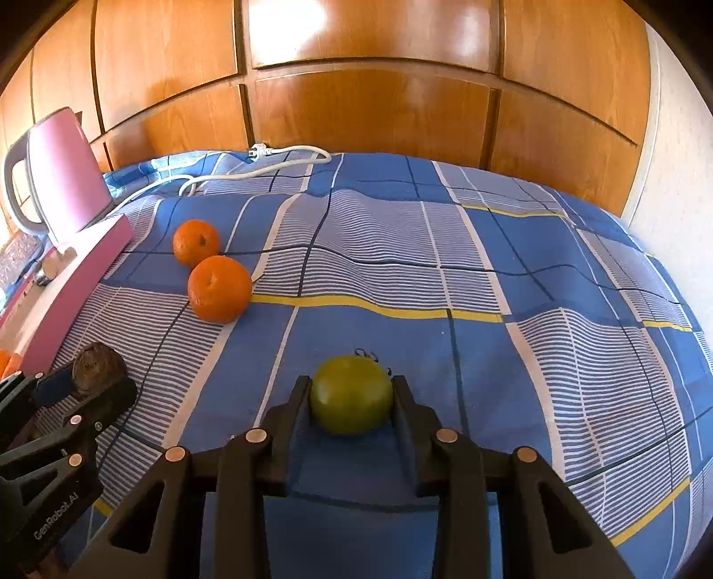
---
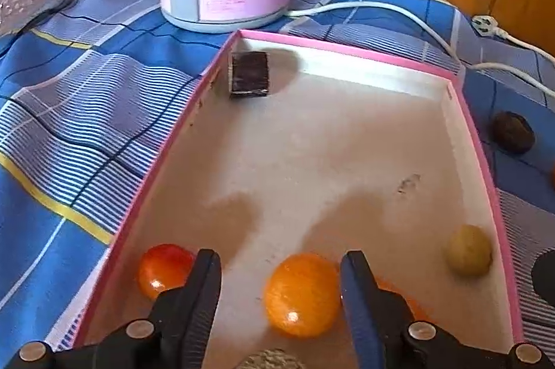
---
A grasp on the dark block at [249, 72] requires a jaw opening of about 0.027 m.
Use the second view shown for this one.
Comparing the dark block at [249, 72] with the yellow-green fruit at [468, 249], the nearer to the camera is the yellow-green fruit.
